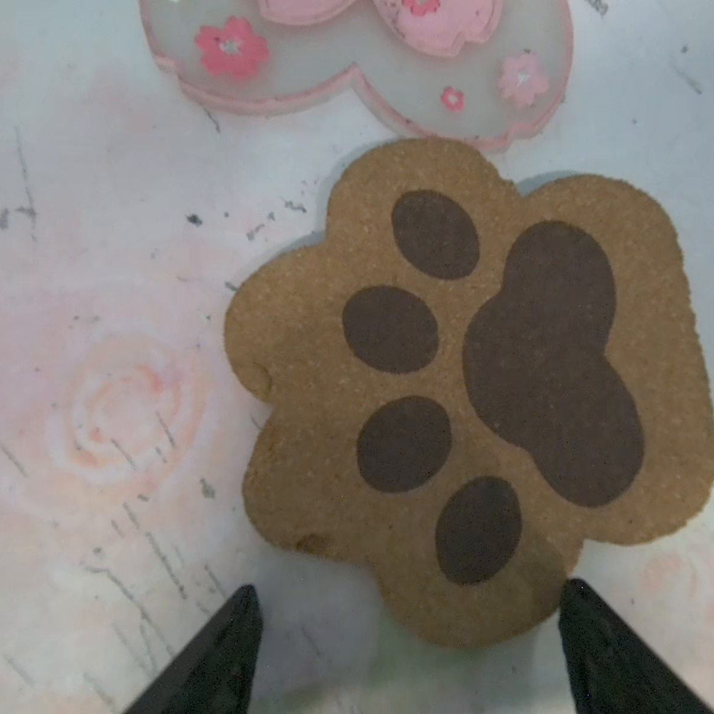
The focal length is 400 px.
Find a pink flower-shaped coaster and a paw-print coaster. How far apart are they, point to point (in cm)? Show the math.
Pink flower-shaped coaster: pixel (454, 68), depth ≈ 11.8 cm
Paw-print coaster: pixel (470, 353), depth ≈ 10.5 cm
Gap across the image ≈ 7.9 cm
Depth gap = 11.8 − 10.5 = 1.3 cm
Straight-line distance = √(gap across the image² + depth gap²) = √(7.9² + 1.3²) = 8.0 cm
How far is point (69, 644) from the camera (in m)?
0.10
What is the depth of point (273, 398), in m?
0.10
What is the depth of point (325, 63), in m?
0.12
